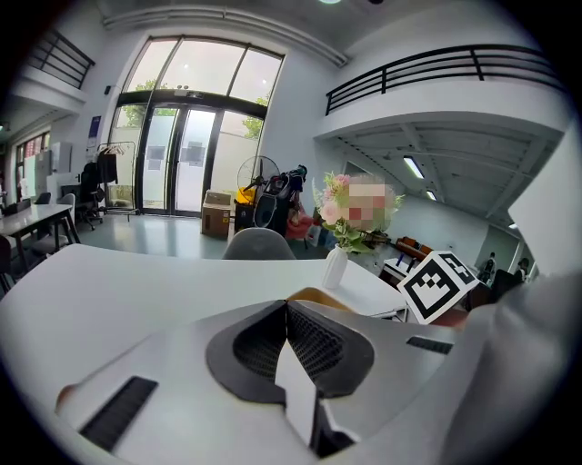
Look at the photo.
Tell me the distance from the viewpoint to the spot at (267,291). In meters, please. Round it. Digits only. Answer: 0.32
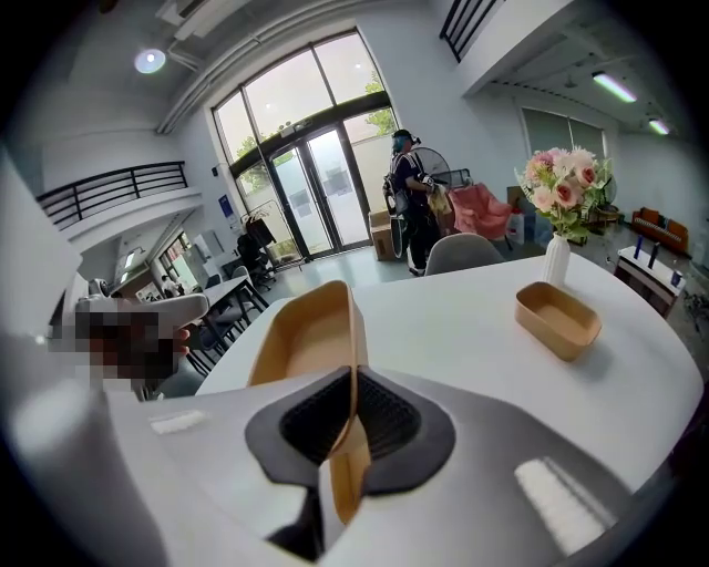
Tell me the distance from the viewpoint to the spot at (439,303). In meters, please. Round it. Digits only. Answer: 0.38
